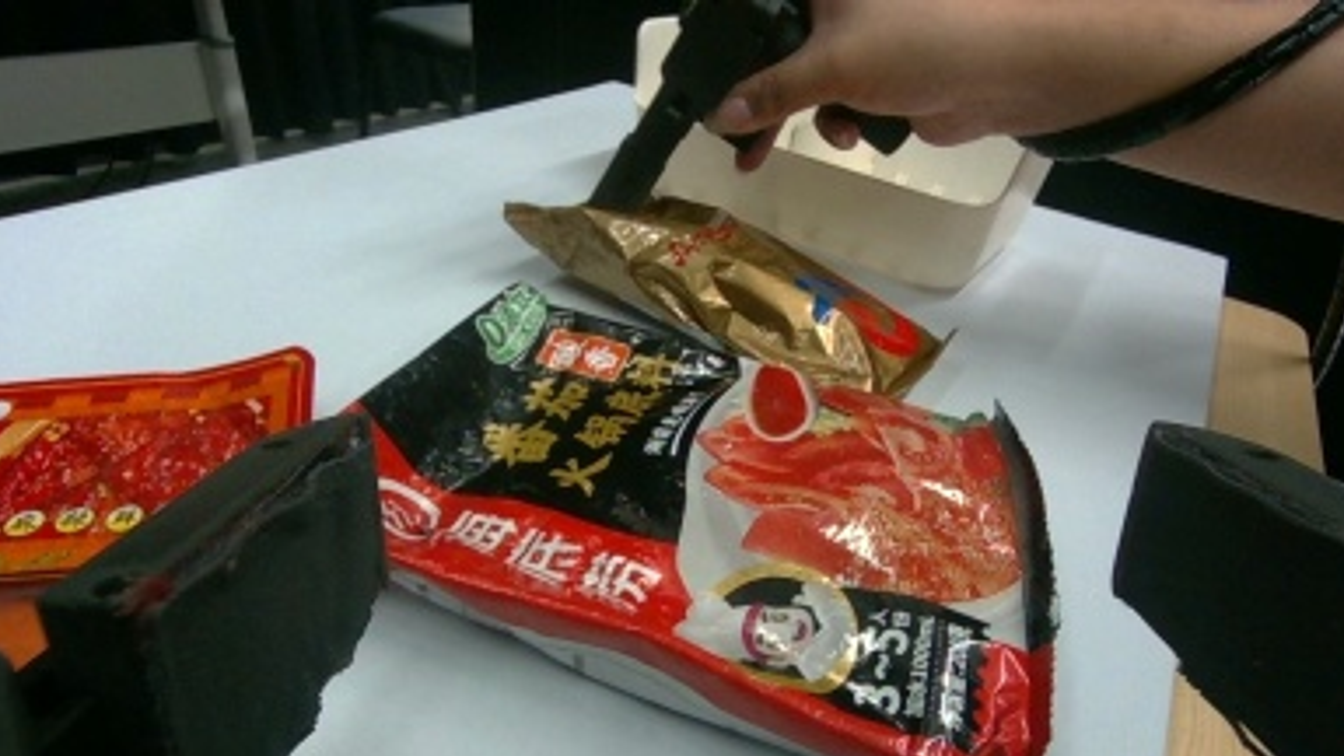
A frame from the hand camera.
[INFO] the gold packet at (677,257) tip-to-tip length: 16.9 centimetres.
[INFO] the gold packet at (677,257) distance from viewpoint: 32.5 centimetres.
[INFO] the sauce packet at (799,572) z distance from camera: 18.8 centimetres.
